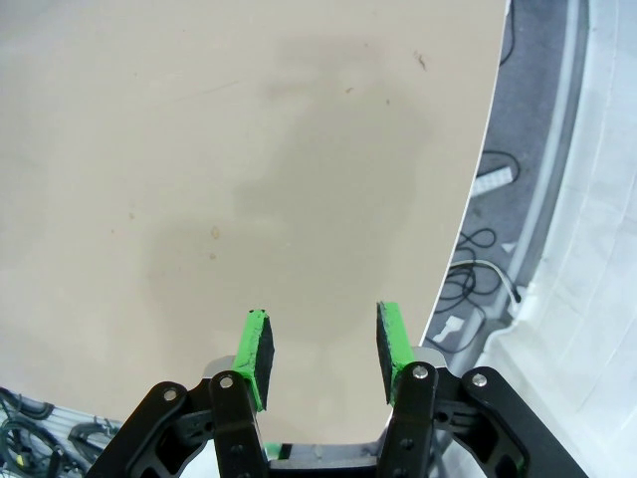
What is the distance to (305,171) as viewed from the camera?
29.3cm

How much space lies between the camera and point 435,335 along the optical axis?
1.482 meters

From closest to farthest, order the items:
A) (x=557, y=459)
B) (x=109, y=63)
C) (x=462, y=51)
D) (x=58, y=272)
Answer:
(x=557, y=459) < (x=109, y=63) < (x=462, y=51) < (x=58, y=272)

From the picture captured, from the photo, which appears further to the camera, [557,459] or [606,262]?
[606,262]

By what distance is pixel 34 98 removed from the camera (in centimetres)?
23.0

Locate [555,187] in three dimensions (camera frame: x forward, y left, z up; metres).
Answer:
(1.232, -0.963, 0.236)

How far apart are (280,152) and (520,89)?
1.228 meters

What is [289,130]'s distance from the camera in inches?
10.91

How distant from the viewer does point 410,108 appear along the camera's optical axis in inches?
11.01

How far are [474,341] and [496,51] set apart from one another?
1515 millimetres

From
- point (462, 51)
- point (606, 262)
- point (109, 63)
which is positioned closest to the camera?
point (109, 63)

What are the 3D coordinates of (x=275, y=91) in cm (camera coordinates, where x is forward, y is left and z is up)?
(26.3, 3.4, 12.1)

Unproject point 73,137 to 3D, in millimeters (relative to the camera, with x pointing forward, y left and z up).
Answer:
(252, 214, 94)

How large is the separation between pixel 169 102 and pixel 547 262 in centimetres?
146.3

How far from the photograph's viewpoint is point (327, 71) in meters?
0.261

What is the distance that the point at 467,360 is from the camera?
1578mm

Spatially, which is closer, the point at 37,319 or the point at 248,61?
the point at 248,61

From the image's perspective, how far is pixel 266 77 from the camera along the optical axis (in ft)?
0.845

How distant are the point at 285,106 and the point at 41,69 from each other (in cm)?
22.8

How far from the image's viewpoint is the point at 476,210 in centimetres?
126.8

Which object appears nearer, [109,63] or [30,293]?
[109,63]

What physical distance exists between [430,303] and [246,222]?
0.205 meters

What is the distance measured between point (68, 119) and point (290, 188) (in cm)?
20.9
